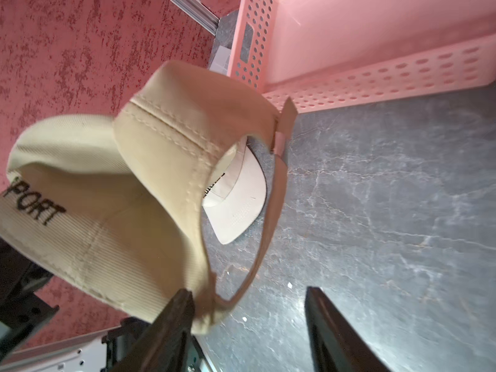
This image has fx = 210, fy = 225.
Using the camera on the wrist, should the hand be nudged up or down to point right at the pink perforated basket at pixel (329, 53)?
A: up B: down
A: up
In a straight line, how far is the tan baseball cap at pixel (96, 210) from the fingertips?
A: 446 mm B: 50 mm C: 214 mm D: 103 mm
D: 103 mm
Looking at the image, how far left or right of the fingertips is the pink perforated basket at pixel (329, 53)?
A: 125 mm to the right B: 125 mm to the left
A: 125 mm to the right
How far should the end effector advance along its axis to be level with the pink perforated basket at pixel (329, 53)?
A: 1453 mm B: 308 mm C: 669 mm D: 142 mm
B: 308 mm
